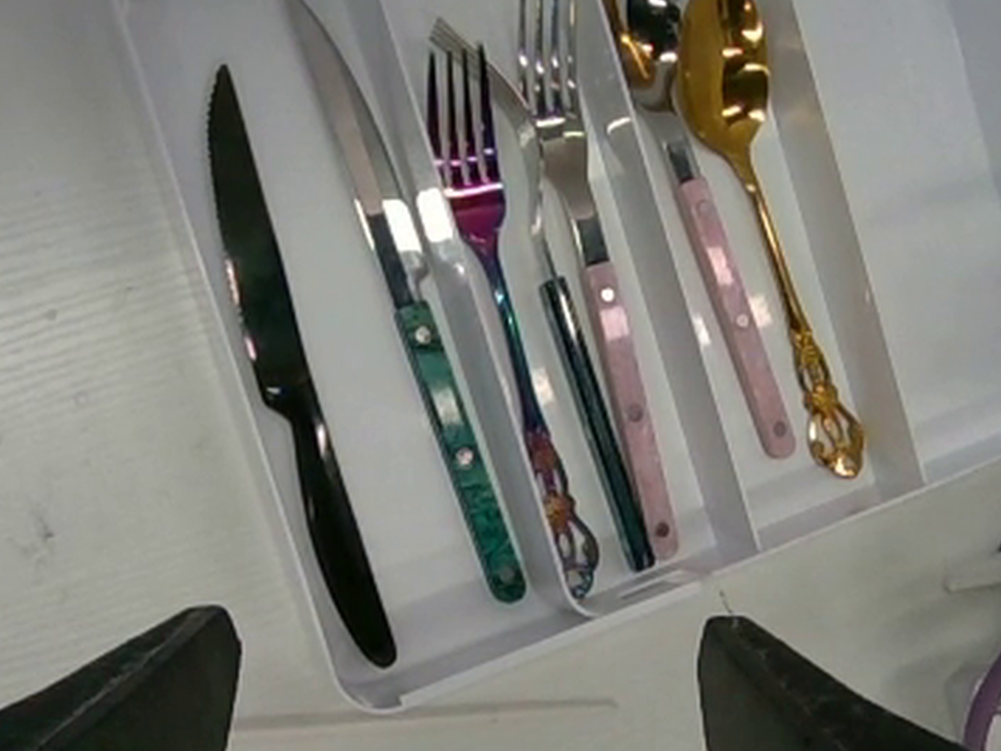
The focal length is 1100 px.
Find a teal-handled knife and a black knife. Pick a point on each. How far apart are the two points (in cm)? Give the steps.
Teal-handled knife: at (386, 209), depth: about 39.3 cm
Black knife: at (248, 237), depth: about 37.9 cm
Offset across the image: about 4.8 cm
Depth offset = 39.3 - 37.9 = 1.4 cm
Distance = sqrt(offset across the image^2 + depth offset^2) = sqrt(4.8^2 + 1.4^2) = 5.0 cm
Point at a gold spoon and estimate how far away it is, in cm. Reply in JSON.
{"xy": [724, 71], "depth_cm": 41.2}
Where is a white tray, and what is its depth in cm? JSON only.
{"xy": [903, 147], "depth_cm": 46.5}
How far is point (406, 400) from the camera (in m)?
0.40
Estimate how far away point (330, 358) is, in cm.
39.2
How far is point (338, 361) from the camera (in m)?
0.39
